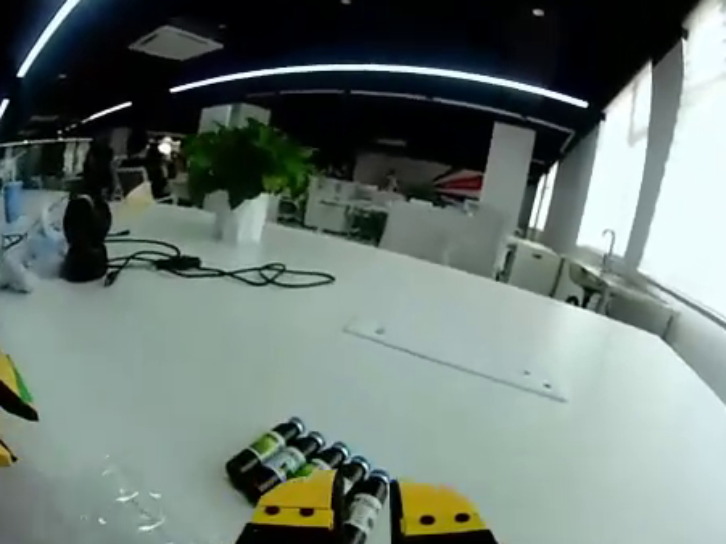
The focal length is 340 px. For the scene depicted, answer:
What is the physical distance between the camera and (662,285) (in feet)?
4.41

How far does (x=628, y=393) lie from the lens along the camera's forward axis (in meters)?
0.36

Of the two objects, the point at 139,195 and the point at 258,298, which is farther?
the point at 139,195

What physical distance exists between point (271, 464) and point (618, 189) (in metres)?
3.40

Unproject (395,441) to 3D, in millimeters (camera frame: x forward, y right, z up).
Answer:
(243, 25, -132)

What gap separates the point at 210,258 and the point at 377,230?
380.6 cm

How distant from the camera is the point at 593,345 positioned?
53.4 centimetres

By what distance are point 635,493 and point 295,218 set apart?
16.264ft

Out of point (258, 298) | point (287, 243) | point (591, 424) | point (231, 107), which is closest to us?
point (591, 424)

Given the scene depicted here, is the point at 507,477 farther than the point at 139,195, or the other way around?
the point at 139,195

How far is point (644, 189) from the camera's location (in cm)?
178.4

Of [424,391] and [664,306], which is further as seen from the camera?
[664,306]

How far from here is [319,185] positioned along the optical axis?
4897mm

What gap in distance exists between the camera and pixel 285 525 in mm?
67

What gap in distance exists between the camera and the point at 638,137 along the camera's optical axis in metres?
2.02

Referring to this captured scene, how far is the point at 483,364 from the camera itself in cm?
39.6

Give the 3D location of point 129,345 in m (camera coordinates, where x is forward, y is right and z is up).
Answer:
(0.299, -0.253, -0.070)

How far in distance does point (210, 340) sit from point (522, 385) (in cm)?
36.4

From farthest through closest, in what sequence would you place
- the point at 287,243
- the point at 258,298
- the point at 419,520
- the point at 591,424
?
the point at 287,243, the point at 258,298, the point at 591,424, the point at 419,520

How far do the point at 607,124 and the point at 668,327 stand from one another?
9.888 feet

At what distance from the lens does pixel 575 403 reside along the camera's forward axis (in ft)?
1.08

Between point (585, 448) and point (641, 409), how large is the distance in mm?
179

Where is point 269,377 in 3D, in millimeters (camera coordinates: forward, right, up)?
(302, -89, -97)
